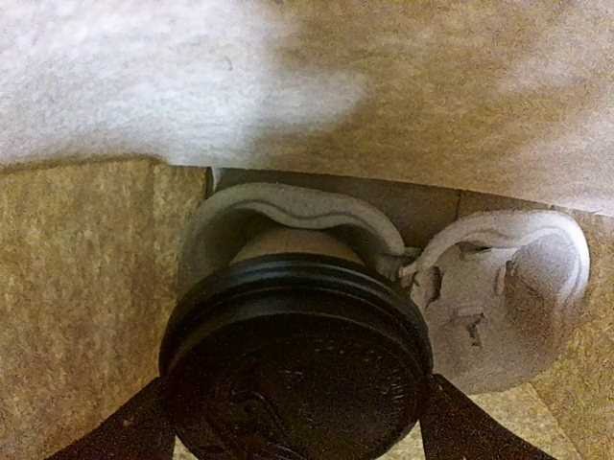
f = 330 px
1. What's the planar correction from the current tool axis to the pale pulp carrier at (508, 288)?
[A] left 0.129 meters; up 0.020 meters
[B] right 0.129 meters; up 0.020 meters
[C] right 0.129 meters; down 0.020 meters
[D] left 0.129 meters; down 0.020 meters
C
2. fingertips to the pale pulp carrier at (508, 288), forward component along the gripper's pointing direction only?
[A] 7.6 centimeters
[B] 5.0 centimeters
A
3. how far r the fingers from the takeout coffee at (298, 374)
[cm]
2.1 centimeters
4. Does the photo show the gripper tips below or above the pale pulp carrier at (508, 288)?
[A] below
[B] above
A
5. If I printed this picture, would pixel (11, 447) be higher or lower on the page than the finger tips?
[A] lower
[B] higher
A
